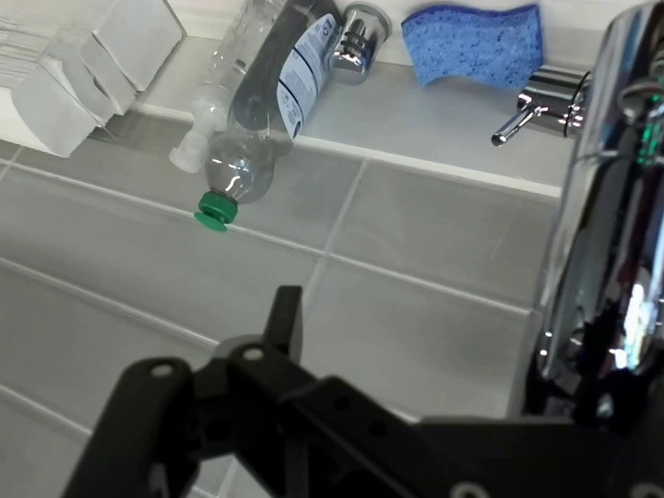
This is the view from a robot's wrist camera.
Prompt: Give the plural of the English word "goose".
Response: Geese

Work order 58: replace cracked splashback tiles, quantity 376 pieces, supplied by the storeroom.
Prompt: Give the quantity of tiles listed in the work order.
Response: 376 pieces

Prompt: Depth reading at the green-capped dish-soap bottle at (264, 97)? No need to be exact.
Response: 412mm or so.

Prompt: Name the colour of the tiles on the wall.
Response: Grey

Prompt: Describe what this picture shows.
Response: A black gripper is in front of grey tiles with white grout, near shiny chrome fixtures, a sponge, clear bottles and some white paper items on a ledge.

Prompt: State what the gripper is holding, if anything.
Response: Nothing

